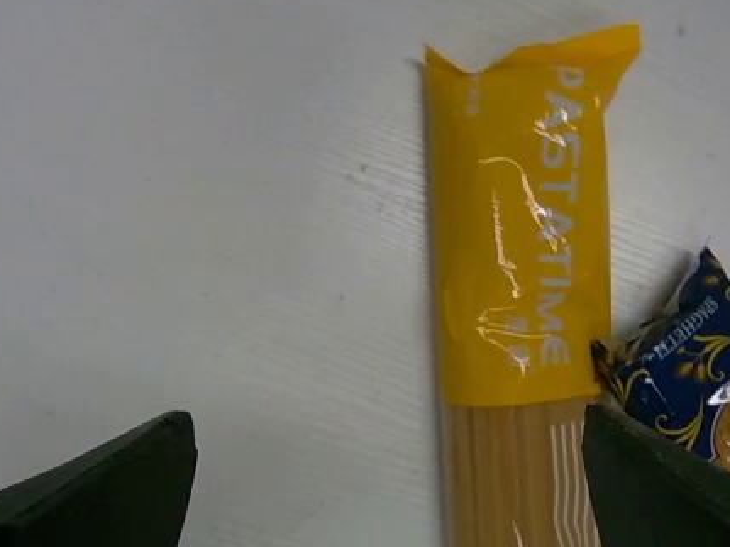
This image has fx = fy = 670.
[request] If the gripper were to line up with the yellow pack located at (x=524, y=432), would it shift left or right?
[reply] right
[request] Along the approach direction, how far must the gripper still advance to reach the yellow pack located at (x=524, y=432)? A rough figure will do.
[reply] 7 cm
